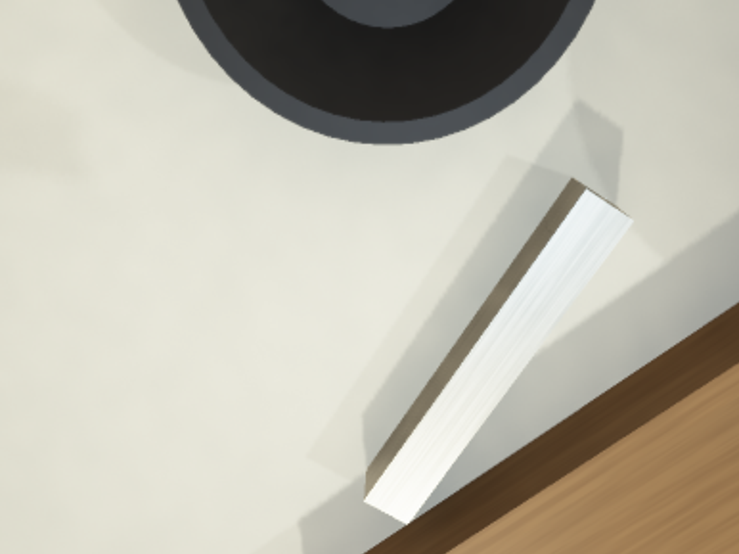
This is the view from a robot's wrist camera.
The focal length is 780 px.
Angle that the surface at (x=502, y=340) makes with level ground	0°
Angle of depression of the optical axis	73°
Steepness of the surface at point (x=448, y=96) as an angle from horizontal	48°
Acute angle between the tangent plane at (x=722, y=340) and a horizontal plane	90°
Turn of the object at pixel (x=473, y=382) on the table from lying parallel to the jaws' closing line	58°
